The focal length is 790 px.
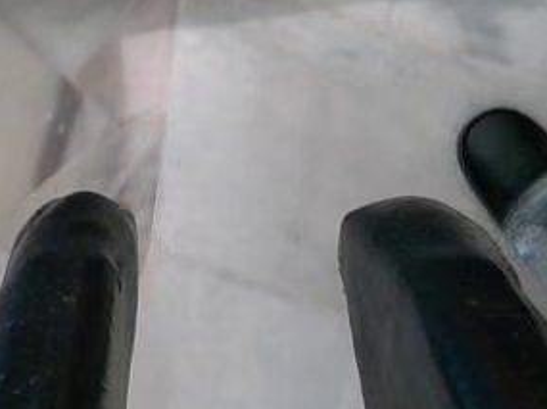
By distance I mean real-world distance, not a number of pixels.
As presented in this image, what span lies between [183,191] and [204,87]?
0.295 feet

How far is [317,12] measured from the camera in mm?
644

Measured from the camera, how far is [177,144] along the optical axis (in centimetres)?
66.4

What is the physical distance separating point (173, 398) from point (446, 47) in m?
0.37

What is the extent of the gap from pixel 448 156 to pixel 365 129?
6.8cm

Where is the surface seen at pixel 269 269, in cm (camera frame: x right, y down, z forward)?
(-0.5, 5.4, 65.6)

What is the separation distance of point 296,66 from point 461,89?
0.13 meters

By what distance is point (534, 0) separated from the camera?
2.057 feet

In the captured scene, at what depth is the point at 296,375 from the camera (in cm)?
65.7

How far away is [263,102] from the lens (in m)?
0.65

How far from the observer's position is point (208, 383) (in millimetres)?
666

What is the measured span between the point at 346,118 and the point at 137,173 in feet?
0.60

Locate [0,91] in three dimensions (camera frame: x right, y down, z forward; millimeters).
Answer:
(-249, -104, 690)

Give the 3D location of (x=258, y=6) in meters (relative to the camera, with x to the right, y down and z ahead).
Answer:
(-0.014, -0.165, 0.650)

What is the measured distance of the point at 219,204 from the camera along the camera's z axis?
66.0 centimetres

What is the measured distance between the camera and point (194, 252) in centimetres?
66.5

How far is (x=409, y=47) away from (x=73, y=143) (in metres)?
0.30

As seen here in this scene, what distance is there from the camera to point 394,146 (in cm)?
64.1
